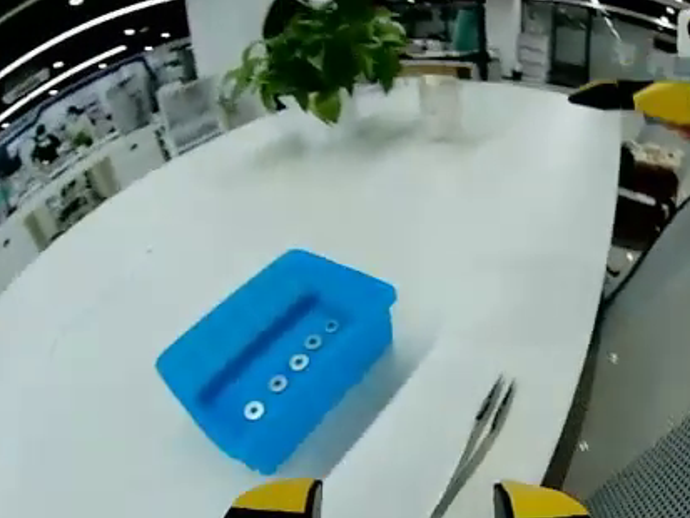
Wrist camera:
Input: dist the point at (603, 121) to the container at pixel (286, 351)? [centimeters] Roughly is fine. Answer in JSON.
Output: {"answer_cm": 119}
Input: I want to know how far the container at pixel (286, 351) is from the camera. [centimeters] Roughly is fine. Answer in JSON.
Output: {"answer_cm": 29}
Input: Looking at this photo, is the point at (316, 386) farther from the camera than the point at (603, 121)? Answer in JSON.
Output: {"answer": false}
Input: The point at (301, 453) to the point at (375, 425), how far? [centimeters] Roughly is fine. Answer in JSON.
Output: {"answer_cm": 6}
Input: From the camera, how far is the point at (355, 303)? [centimeters] Roughly is fine. Answer in JSON.
Output: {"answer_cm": 30}
Input: Looking at this photo, what's the depth of the point at (301, 453)? [centimeters] Roughly is fine. Answer in JSON.
Output: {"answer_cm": 22}
Input: Tell me the distance between the camera and the point at (368, 487). [centimeters] Roughly is fine. Answer in JSON.
Output: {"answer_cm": 19}
Input: By how much does the camera's distance to the point at (597, 233) exceed its distance to the point at (375, 425)? [centimeters] Roughly is fine. Answer in JSON.
Output: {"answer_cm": 14}
